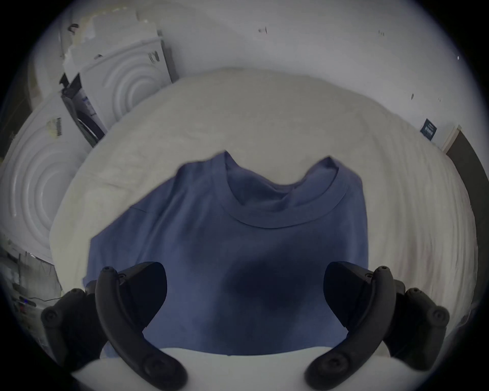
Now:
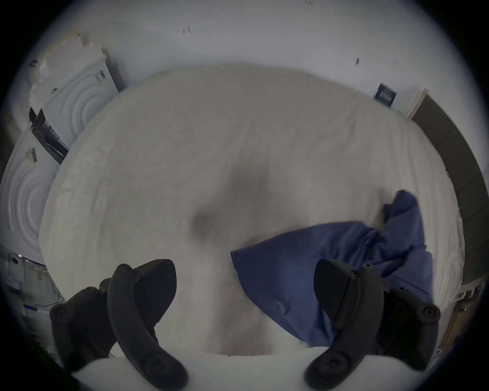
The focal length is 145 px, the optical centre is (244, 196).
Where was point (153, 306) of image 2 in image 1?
on the gripper
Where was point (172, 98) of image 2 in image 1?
[285, 101]
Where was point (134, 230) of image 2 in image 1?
hidden
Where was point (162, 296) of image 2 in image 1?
on the gripper
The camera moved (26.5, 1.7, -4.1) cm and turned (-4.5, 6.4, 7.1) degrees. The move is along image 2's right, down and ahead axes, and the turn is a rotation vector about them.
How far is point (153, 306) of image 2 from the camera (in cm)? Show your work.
In image 1: it moves with the camera, so can't triangulate
Depth ≈ 5.4 cm
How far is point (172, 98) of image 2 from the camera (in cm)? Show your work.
In image 1: (285, 101)
Lens distortion: too large to triangulate
Depth ≈ 34.9 cm
